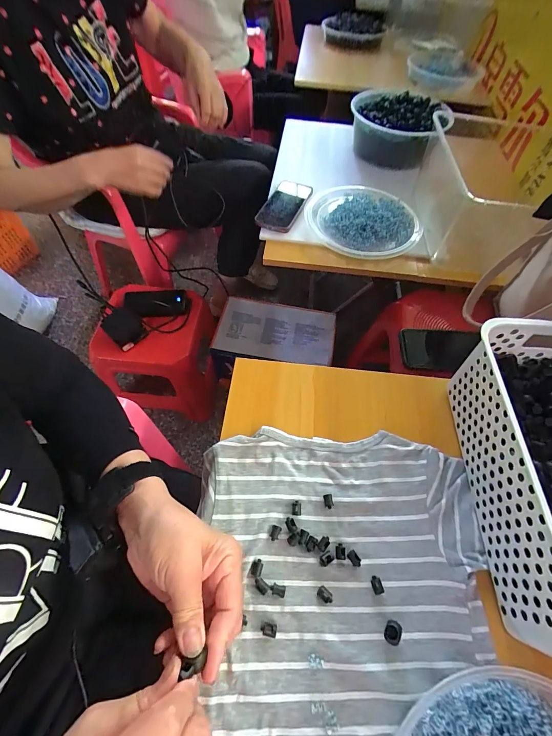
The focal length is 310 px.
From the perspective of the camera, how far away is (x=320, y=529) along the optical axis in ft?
1.09

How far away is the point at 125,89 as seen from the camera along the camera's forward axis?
71.8cm

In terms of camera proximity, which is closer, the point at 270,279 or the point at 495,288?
the point at 495,288

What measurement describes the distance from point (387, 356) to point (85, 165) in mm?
720

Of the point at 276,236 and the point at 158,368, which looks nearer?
the point at 276,236

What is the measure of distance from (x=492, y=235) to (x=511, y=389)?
56.4 cm

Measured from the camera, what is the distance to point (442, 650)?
0.934ft

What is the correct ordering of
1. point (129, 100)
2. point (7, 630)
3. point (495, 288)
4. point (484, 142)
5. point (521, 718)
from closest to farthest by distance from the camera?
point (7, 630) < point (521, 718) < point (495, 288) < point (129, 100) < point (484, 142)

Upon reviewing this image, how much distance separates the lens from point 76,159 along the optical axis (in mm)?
588

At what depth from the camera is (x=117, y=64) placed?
68.7 cm

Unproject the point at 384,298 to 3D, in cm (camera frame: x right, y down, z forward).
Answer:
(30.5, -19.7, 88.7)

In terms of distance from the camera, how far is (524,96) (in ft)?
2.73

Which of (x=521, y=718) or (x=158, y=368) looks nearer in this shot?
(x=521, y=718)

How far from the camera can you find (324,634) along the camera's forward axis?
287 millimetres

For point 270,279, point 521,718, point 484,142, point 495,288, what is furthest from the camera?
point 270,279

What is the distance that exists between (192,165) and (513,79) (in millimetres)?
923

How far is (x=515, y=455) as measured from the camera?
0.919 ft

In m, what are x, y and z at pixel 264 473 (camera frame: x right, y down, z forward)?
(-0.013, 0.121, 0.360)

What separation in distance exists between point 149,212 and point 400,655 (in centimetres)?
97.4

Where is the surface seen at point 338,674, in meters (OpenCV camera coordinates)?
(0.054, 0.267, 0.274)

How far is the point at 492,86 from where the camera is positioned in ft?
3.35

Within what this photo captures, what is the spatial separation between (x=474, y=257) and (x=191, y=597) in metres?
0.93

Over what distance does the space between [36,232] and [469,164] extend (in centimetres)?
165.6
